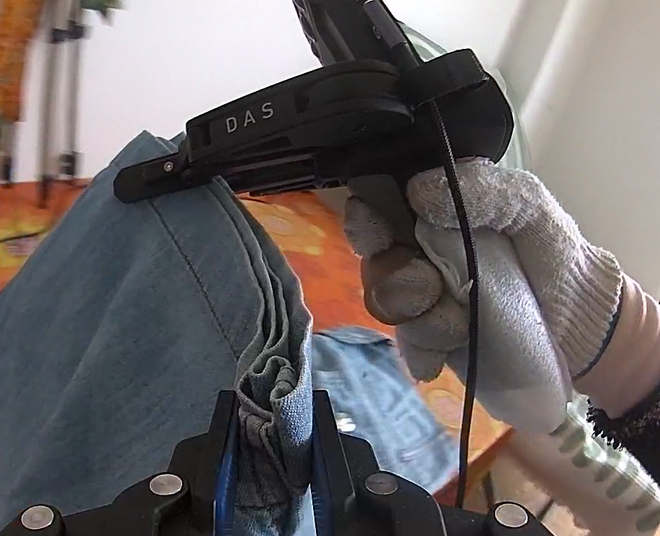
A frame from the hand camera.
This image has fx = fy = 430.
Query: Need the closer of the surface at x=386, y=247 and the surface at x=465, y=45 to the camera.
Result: The surface at x=386, y=247, it seems.
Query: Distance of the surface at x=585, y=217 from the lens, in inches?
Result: Looks like 48.0 inches.
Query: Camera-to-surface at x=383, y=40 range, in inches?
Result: The depth is 5.6 inches.
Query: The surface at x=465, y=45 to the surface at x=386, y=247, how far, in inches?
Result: My estimate is 42.9 inches.
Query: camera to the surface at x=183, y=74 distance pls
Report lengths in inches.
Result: Its depth is about 24.8 inches.
